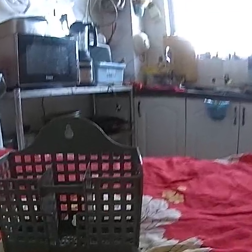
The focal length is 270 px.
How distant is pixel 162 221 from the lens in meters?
0.359

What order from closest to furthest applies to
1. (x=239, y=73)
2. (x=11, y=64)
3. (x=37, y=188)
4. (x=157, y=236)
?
(x=37, y=188) < (x=157, y=236) < (x=11, y=64) < (x=239, y=73)

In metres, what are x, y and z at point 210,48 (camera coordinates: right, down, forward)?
(0.802, -0.757, 2.369)

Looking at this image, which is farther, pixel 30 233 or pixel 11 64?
pixel 11 64

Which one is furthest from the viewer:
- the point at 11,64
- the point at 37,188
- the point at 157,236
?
the point at 11,64

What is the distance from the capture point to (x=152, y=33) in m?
2.488

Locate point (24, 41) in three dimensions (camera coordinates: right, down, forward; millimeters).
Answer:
(-440, -402, 1106)

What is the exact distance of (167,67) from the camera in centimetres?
231.4

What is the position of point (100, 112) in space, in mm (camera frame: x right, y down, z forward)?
(-214, -116, 2245)

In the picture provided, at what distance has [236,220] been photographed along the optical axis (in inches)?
13.78

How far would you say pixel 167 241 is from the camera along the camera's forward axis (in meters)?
0.307

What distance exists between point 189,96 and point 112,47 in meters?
0.873

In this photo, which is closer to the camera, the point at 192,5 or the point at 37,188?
the point at 37,188

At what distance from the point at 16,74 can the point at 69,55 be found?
1.142 feet

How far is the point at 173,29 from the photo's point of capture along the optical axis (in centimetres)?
251.1

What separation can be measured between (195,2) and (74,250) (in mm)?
2644

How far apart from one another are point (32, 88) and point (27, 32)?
0.899 ft

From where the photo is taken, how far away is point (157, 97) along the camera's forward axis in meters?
2.008

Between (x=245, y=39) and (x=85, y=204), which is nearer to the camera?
(x=85, y=204)

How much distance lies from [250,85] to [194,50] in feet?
1.927

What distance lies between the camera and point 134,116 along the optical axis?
2.096 meters

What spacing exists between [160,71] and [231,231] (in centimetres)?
217.6

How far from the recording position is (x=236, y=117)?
5.796ft
